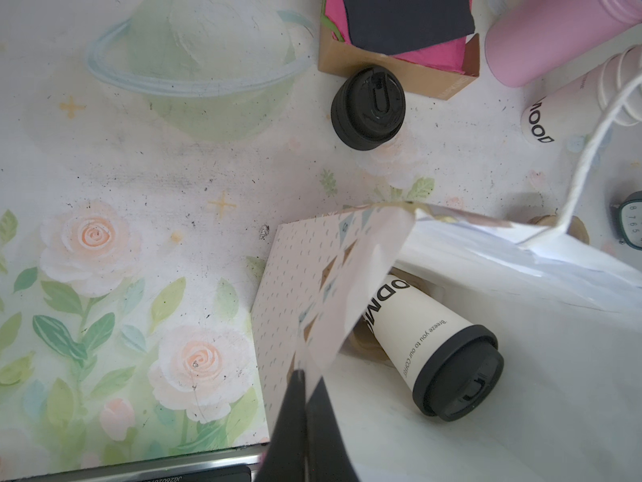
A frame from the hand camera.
1. Where along the depth axis is the spot at pixel x=211, y=314, counting from the camera? Tell me briefly.
The camera is 12.4 inches from the spot at pixel x=211, y=314.
2. Check whether the distance from the camera to the spot at pixel x=192, y=76 is below 6.4 inches. Answer yes or no.
No
3. the spot at pixel x=321, y=40 further than 30 inches from cam
Answer yes or no.
No
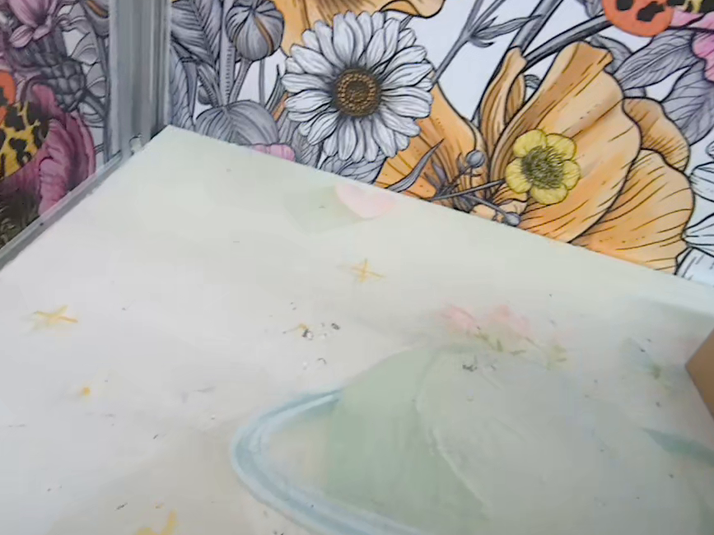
4. Where along the depth axis is the spot at pixel x=277, y=172, counting from the camera? Tell me briefly.
The camera is 17.7 inches from the spot at pixel x=277, y=172.
5. Check whether the distance from the camera to the spot at pixel x=303, y=220 is below 20 inches. Answer yes or no.
Yes
6. the spot at pixel x=561, y=197 further than 30 inches from cam
Answer yes or no.
No
